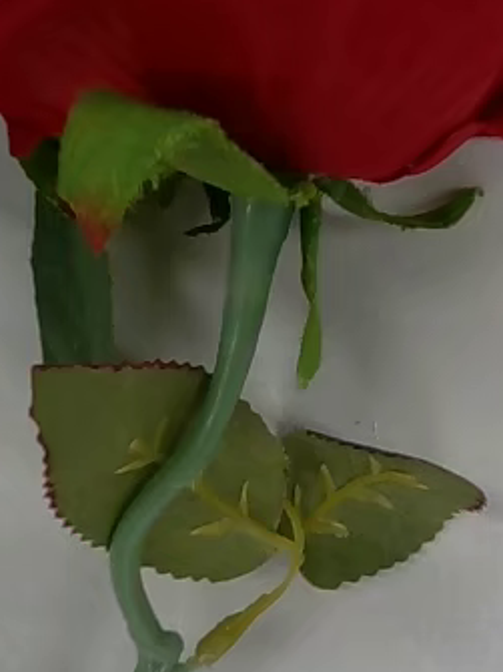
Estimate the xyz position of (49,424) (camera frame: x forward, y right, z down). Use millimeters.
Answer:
(100, -25, 11)

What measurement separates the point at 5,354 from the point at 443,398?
3.20 inches

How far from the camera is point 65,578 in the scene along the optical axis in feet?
0.527

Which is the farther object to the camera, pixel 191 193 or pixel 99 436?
pixel 191 193

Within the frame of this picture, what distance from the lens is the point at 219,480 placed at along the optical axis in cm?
12.3

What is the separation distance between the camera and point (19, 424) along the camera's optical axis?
154mm

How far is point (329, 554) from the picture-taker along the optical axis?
0.143m

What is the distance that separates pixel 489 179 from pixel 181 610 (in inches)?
3.95

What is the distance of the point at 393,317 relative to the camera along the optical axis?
134 millimetres

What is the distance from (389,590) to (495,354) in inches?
1.95

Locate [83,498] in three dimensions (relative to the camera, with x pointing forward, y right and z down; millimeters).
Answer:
(111, -23, 22)

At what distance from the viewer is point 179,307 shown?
14.1 centimetres

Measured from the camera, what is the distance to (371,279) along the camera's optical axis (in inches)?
5.23

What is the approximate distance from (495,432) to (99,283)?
7.2 centimetres

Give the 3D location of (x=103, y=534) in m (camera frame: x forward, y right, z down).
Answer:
(0.118, -0.022, 0.029)

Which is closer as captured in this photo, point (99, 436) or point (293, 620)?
point (99, 436)

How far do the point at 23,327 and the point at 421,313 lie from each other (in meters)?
0.073

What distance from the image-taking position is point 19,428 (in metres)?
0.154

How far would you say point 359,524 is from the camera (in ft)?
0.462

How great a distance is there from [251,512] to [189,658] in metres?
0.037
